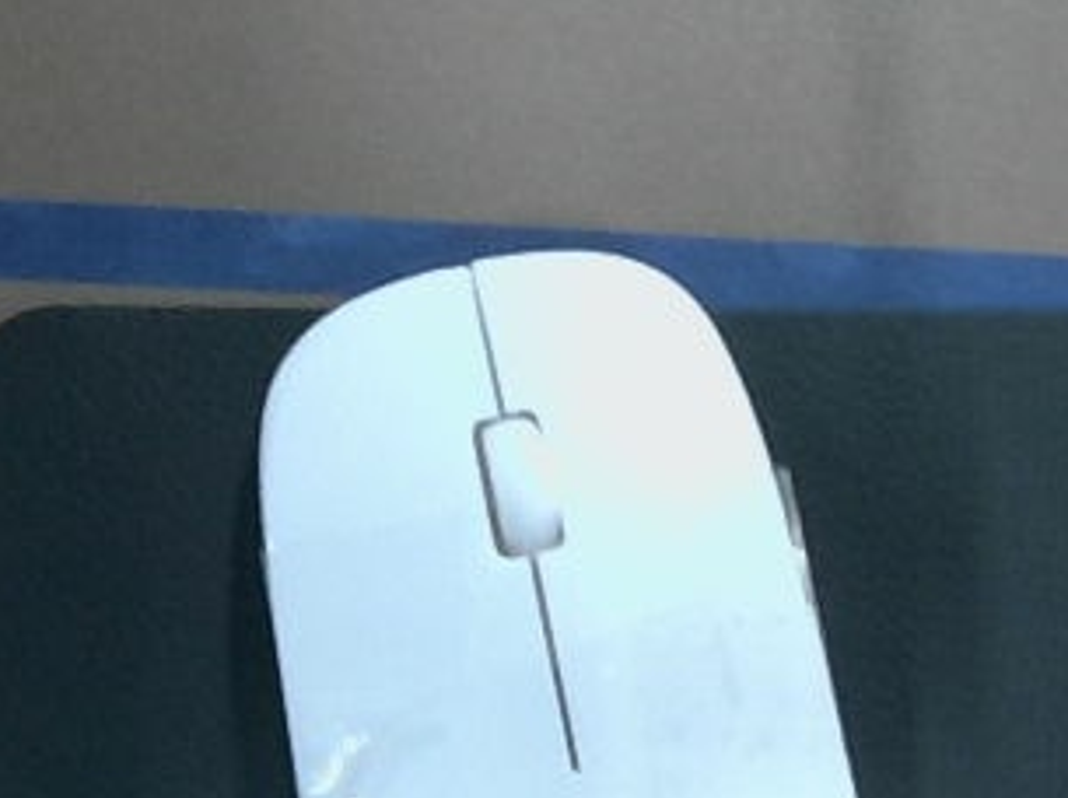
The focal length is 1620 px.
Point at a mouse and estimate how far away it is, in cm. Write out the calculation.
Location: (576, 778)
Edge pixels: (287, 723), (818, 628)
Size in pixels = sqrt((818 - 287)^2 + (723 - 628)^2) = 539 px
Real size: about 5.6 cm
Depth = focal length * real size / size in pixels = 1620 * 5.6 / 539 = 16.8 cm
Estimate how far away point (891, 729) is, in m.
0.19
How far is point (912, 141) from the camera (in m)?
0.20
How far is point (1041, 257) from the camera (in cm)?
20.3
